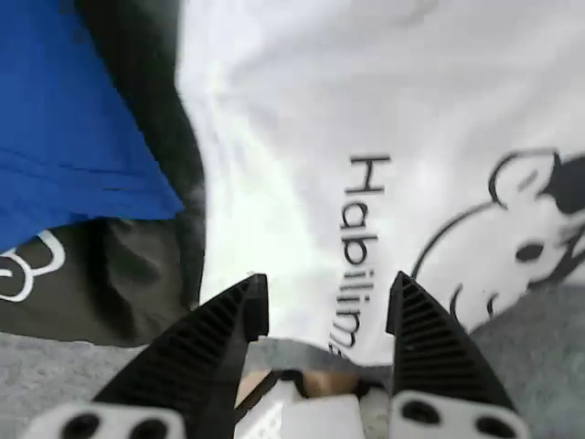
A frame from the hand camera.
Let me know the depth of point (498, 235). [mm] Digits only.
200
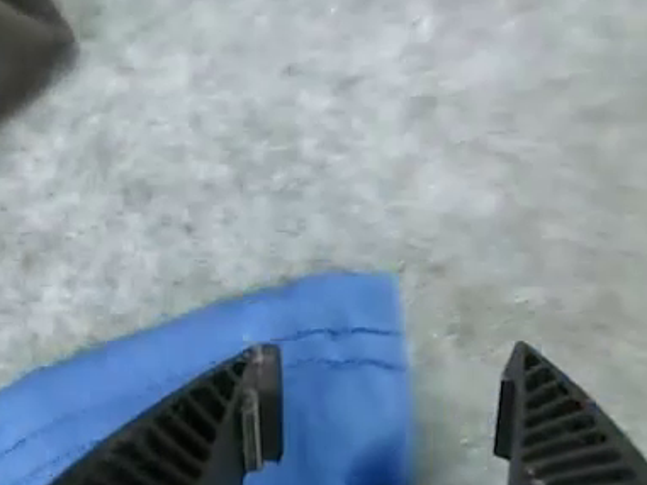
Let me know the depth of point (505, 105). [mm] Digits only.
163
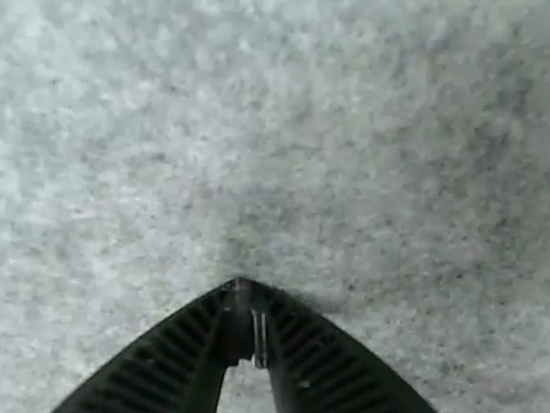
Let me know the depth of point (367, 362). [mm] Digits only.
96
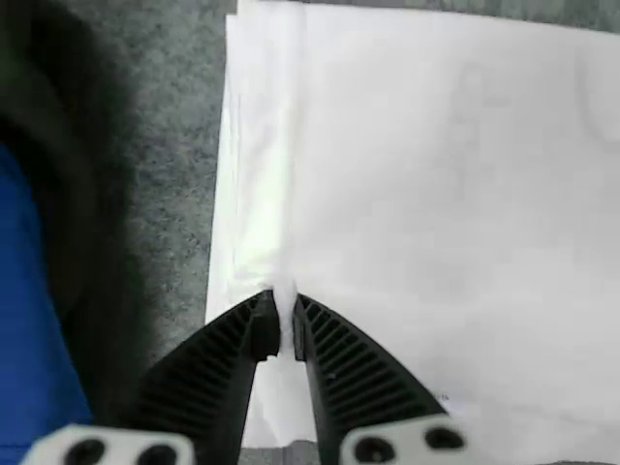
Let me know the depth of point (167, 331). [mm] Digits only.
167
